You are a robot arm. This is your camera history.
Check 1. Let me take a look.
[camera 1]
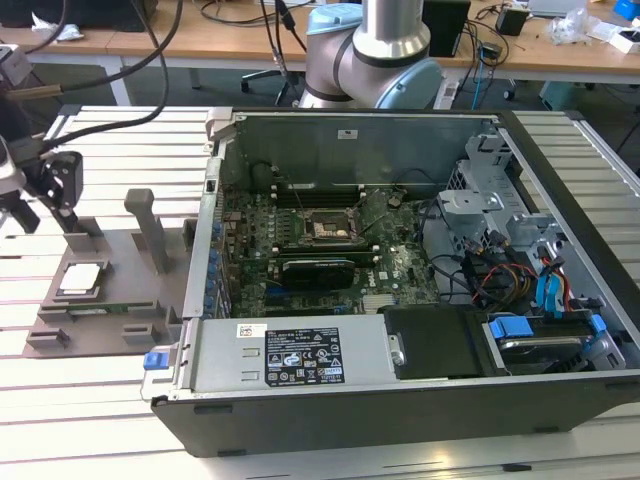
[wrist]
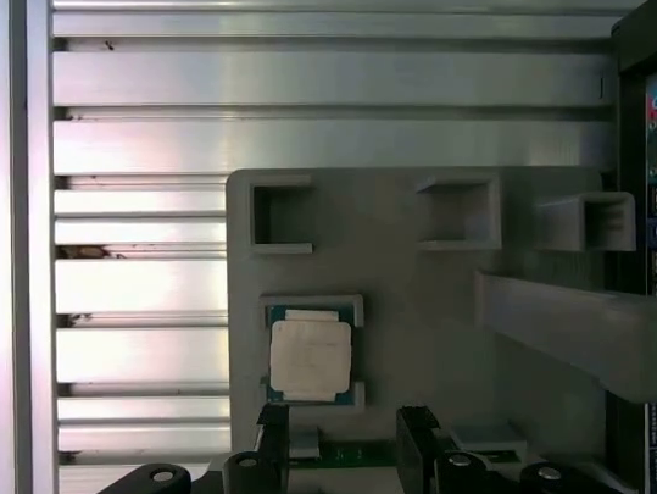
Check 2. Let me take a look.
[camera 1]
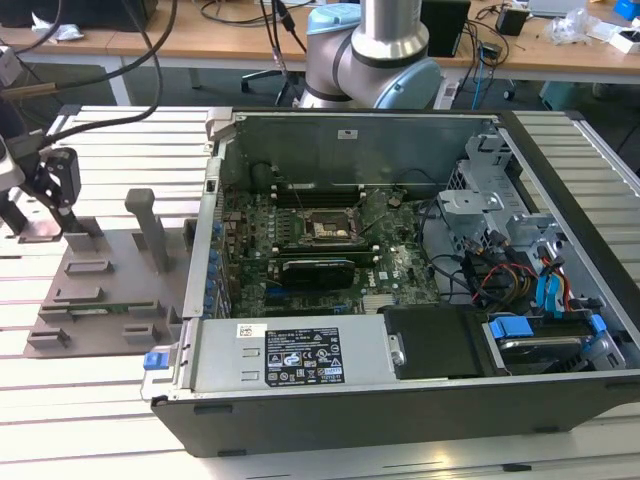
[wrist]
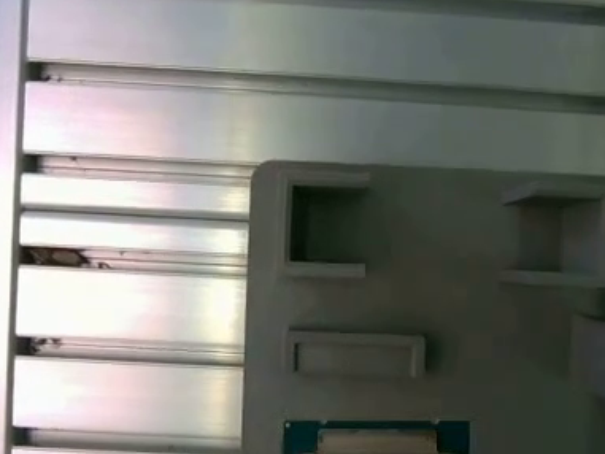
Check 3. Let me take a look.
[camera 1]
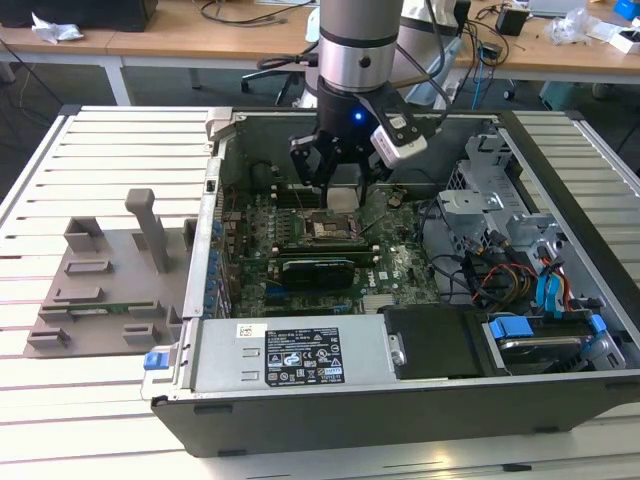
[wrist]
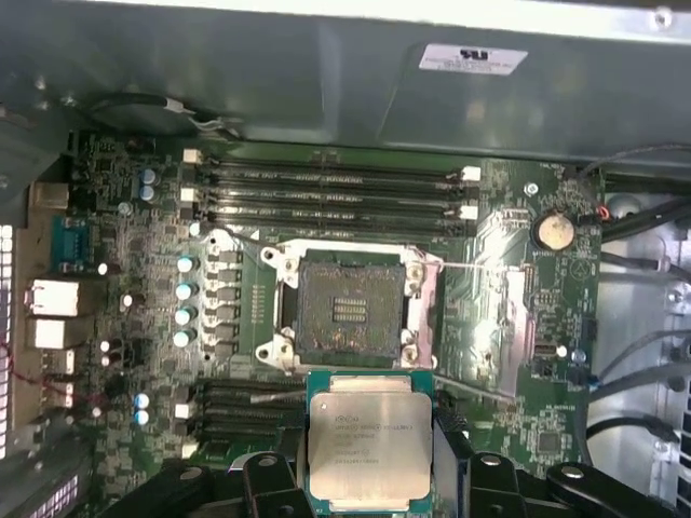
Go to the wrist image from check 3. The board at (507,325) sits 24.8 cm from the camera.
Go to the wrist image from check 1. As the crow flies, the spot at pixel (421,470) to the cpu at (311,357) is 14.7 cm.
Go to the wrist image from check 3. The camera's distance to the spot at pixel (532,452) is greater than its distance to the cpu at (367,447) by 10.6 cm.
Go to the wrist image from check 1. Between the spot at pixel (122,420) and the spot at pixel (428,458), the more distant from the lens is the spot at pixel (122,420).
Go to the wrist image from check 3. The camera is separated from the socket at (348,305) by 24.3 cm.
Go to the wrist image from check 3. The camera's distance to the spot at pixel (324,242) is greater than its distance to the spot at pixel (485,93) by 8.5 cm.
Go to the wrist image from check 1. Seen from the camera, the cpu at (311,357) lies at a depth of 26.0 cm.
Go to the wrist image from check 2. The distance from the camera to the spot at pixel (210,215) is 27.8 cm.
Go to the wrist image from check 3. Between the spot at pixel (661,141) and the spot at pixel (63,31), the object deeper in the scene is the spot at pixel (661,141).
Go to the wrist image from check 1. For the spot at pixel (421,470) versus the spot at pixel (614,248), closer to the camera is the spot at pixel (421,470).
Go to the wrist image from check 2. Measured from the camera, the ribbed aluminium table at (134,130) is 28.0 cm away.
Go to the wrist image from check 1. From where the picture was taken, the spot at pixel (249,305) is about 27.2 cm away.
